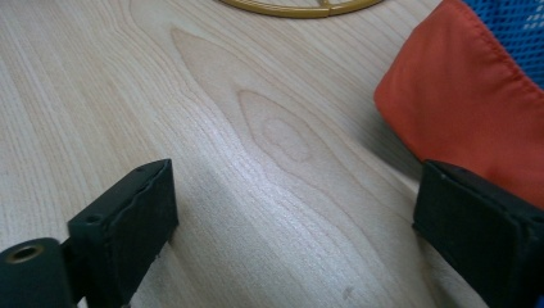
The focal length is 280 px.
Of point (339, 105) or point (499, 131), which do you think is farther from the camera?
point (339, 105)

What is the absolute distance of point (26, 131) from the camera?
0.116m

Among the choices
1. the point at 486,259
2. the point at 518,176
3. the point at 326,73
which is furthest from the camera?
the point at 326,73

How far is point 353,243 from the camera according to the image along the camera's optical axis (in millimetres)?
95

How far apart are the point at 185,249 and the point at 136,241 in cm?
3.1

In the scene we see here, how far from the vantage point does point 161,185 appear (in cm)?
7.7

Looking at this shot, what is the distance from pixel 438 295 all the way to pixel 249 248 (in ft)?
0.202

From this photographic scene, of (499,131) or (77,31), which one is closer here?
(499,131)

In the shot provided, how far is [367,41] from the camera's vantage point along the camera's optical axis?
5.58 inches

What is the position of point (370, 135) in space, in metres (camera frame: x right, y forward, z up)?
(0.041, 0.115, 0.008)

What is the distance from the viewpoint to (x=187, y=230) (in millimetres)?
97

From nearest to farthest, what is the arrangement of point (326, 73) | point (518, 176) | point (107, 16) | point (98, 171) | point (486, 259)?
point (486, 259) < point (518, 176) < point (98, 171) < point (326, 73) < point (107, 16)

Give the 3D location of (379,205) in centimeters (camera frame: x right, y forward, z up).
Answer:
(3.9, 10.1, -1.9)

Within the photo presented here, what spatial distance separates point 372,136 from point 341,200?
32 millimetres

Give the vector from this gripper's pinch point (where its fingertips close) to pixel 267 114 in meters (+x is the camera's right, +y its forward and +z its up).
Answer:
(-0.011, 0.008, 0.023)

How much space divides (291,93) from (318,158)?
0.034 metres

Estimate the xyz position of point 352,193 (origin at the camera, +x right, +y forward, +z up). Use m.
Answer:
(0.030, 0.103, -0.015)

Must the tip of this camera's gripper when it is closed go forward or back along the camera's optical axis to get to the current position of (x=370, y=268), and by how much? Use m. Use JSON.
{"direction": "back", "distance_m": 0.022}

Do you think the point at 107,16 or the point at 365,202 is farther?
the point at 107,16

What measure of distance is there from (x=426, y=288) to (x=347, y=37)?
0.117m

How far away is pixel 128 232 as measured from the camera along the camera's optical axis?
6.2 centimetres

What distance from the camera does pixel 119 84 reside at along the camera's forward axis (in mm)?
128

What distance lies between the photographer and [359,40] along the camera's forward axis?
142mm

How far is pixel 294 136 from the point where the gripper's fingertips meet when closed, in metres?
0.014

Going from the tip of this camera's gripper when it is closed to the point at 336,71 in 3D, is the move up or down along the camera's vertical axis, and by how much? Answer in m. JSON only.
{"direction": "up", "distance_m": 0.046}

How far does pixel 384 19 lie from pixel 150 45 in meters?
0.124

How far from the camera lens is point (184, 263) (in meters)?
0.092
